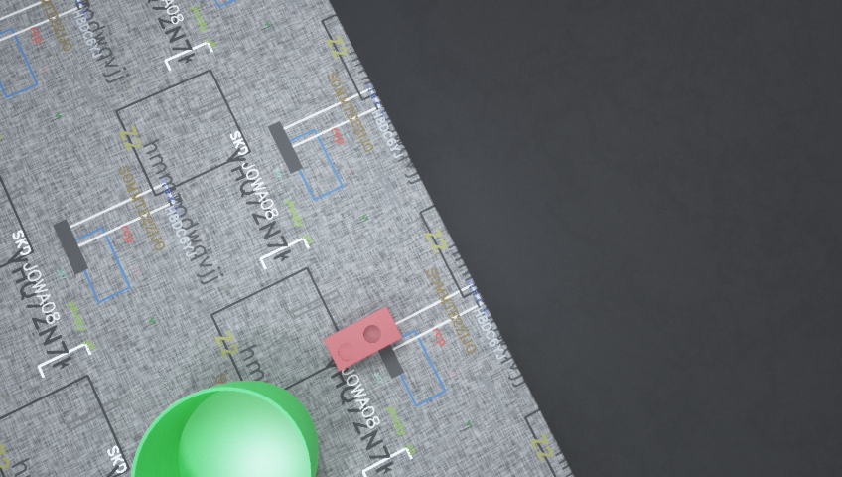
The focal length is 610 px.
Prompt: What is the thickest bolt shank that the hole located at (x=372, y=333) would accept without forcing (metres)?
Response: 0.021

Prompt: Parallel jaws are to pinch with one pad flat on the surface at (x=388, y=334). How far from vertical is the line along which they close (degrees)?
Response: 0

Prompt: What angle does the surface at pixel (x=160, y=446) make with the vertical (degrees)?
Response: 2

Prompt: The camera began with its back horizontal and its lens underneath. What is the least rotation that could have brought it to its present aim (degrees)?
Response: 9

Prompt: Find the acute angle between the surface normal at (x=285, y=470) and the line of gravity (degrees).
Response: 0

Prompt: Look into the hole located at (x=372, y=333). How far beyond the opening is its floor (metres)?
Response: 0.010

